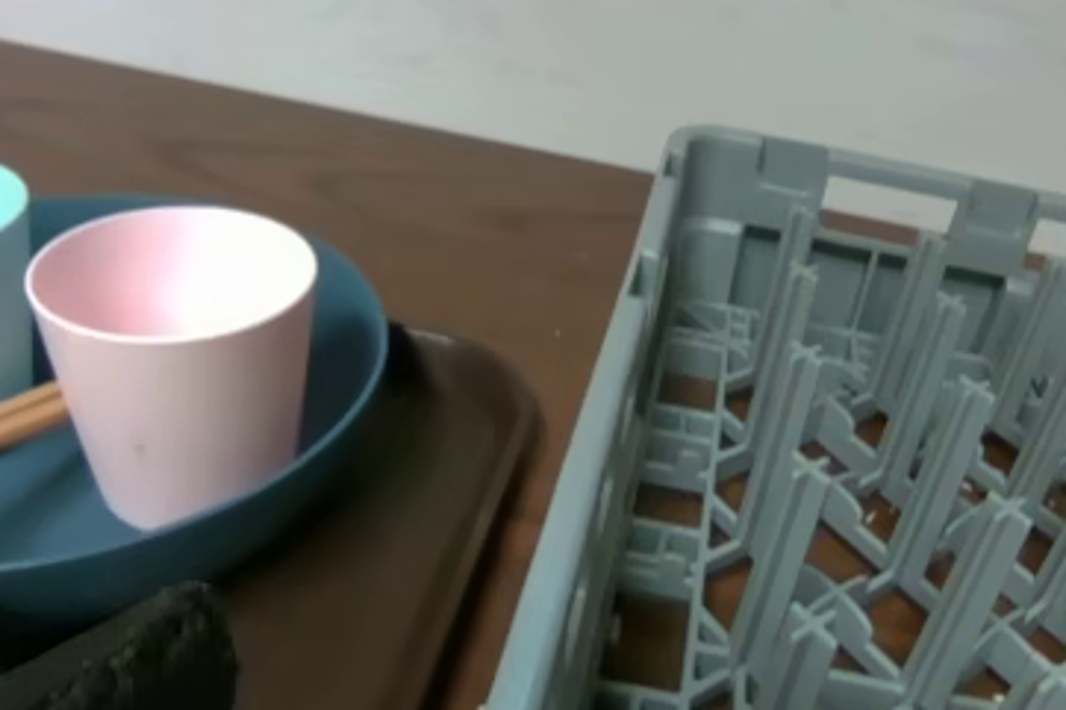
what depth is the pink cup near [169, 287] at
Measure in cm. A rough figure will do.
approx. 30 centimetres
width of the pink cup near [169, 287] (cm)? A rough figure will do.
approx. 7 centimetres
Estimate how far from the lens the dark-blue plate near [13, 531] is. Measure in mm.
approx. 284 millimetres
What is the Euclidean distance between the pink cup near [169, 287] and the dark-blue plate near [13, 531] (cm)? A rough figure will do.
approx. 9 centimetres
